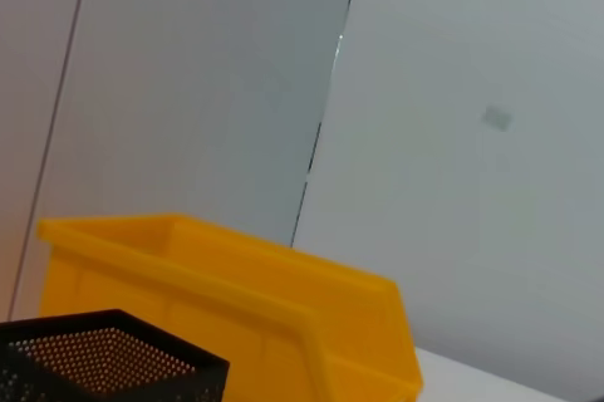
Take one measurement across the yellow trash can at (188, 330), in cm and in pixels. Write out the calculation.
Actual span ≈ 24.0 cm
Edges: (46, 286), (415, 401)
Apparent span = √((415 − 46)² + (401 − 286)²) = 387 px
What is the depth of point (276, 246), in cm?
55.5
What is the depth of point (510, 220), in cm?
86.5
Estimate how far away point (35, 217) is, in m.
0.53
